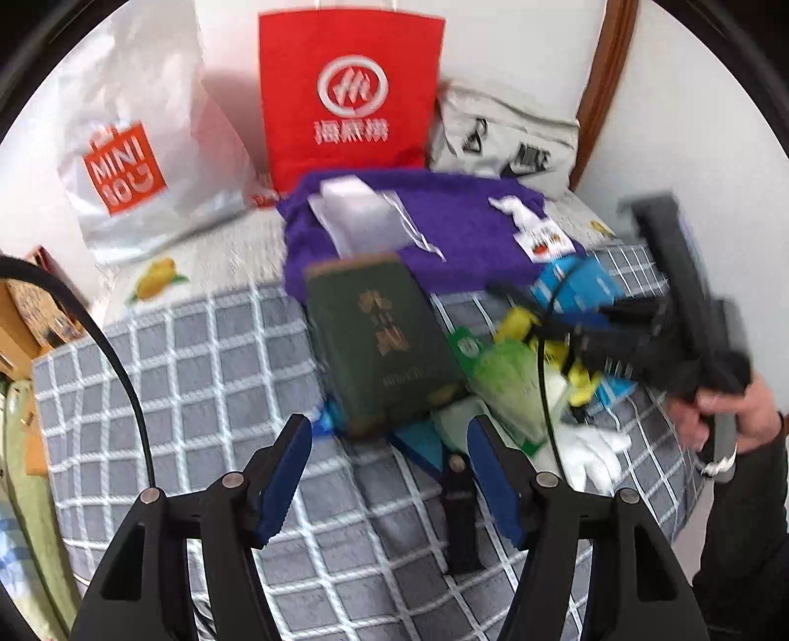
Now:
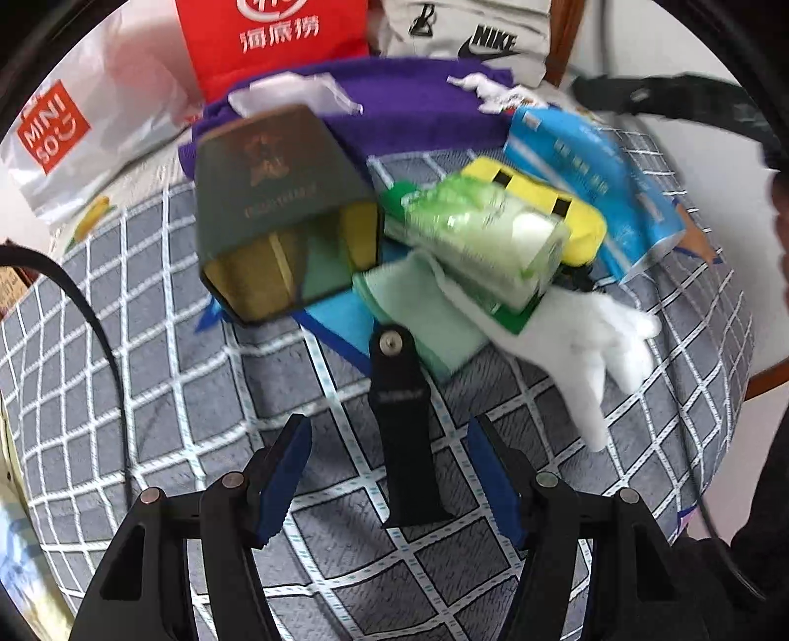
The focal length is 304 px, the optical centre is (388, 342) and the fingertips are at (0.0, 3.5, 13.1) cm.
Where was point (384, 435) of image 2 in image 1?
[448, 520]
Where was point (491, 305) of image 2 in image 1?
[519, 439]
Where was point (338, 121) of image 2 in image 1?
[414, 264]
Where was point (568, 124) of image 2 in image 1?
[587, 277]
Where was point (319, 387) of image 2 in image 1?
[407, 489]
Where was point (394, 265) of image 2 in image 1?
[459, 406]
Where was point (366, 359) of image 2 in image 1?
[439, 473]
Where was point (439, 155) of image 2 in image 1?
[486, 299]
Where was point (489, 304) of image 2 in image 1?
[518, 438]
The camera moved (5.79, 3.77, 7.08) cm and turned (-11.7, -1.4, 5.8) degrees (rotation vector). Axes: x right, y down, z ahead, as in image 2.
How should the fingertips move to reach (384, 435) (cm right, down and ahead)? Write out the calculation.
In image 1: (448, 520)
Lens distortion: too large to triangulate
Estimated depth ≈ 13.0 cm
Right of the camera = (x - centre x) * depth / focal length = (384 - 388) * 13.0 / 304 = -0.2 cm
Down from the camera = (y - centre y) * depth / focal length = (435 - 342) * 13.0 / 304 = 4.0 cm
Offset = (right, down, depth) - fingertips = (-0.2, 4.0, 13.0) - (0.0, 3.5, 13.1) = (-0.2, 0.5, -0.1) cm
Between the fingers? yes
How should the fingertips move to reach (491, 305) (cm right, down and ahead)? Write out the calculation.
In image 1: (519, 439)
Lens distortion: too large to triangulate
Estimated depth ≈ 13.9 cm
Right of the camera ≈ 4.9 cm
Down from the camera ≈ -1.8 cm
Offset = (right, down, depth) - fingertips = (4.9, -1.8, 13.9) - (0.0, 3.5, 13.1) = (4.9, -5.3, 0.8) cm
Between the fingers? no
